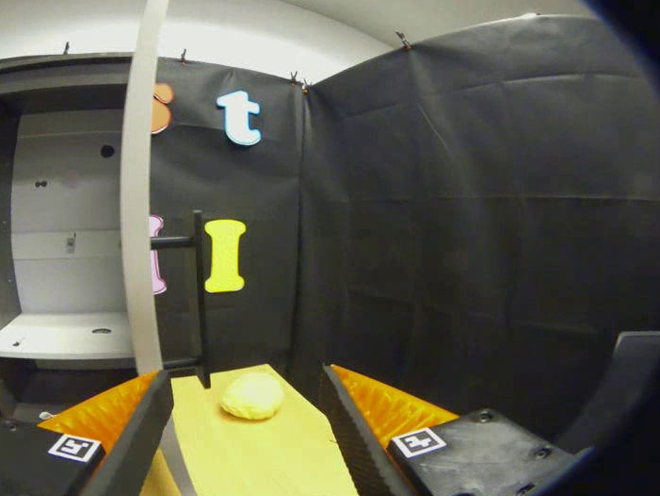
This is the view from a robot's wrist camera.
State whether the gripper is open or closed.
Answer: The gripper is open.
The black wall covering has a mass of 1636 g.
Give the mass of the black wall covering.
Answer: 1636 g
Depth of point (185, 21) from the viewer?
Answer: 907 millimetres
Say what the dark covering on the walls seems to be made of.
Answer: It seems to be made of black fabric or plastic sheeting.
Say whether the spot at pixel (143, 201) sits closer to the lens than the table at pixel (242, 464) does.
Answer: yes
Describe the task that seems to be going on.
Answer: The gripper seems to be reaching for the rounded, pale yellow object.
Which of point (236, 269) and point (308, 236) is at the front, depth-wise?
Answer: point (236, 269)
